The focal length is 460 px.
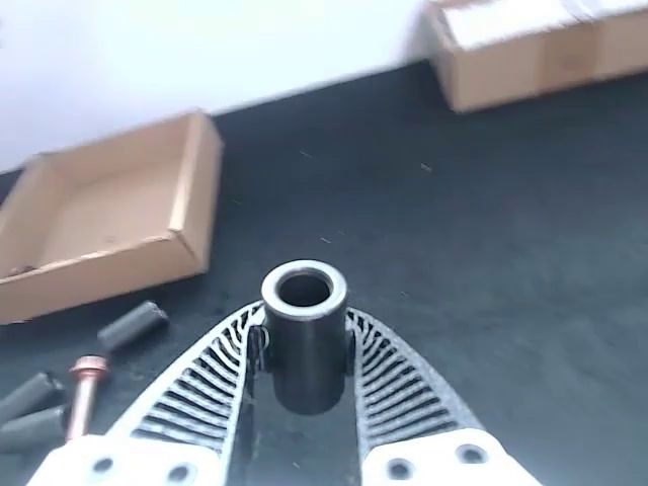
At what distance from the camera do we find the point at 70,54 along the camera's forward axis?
40.5 cm

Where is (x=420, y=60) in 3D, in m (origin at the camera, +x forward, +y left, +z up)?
(0.426, -0.079, 0.170)

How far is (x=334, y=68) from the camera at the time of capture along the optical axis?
0.43 m

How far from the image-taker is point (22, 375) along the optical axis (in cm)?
27.8

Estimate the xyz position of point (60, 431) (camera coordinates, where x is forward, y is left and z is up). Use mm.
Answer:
(229, 138, -95)

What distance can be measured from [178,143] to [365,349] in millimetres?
333

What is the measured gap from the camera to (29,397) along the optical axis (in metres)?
0.25

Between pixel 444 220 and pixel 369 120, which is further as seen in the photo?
pixel 369 120

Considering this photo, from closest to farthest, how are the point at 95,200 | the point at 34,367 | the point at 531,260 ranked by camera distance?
the point at 531,260 → the point at 34,367 → the point at 95,200

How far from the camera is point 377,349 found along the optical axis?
0.11 m

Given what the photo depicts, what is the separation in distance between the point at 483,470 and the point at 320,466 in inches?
5.62

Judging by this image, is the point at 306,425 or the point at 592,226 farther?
the point at 592,226

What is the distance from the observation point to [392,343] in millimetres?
110

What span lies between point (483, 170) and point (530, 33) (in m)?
0.10

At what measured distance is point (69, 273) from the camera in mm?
280

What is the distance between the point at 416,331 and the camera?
233 mm

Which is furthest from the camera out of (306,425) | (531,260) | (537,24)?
(537,24)

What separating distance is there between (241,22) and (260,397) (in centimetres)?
32.1

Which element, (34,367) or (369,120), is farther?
(369,120)

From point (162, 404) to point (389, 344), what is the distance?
0.05 m

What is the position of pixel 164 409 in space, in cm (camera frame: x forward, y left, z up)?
(8.9, 3.3, -3.2)

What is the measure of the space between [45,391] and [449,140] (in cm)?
29.9

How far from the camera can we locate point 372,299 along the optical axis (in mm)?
254
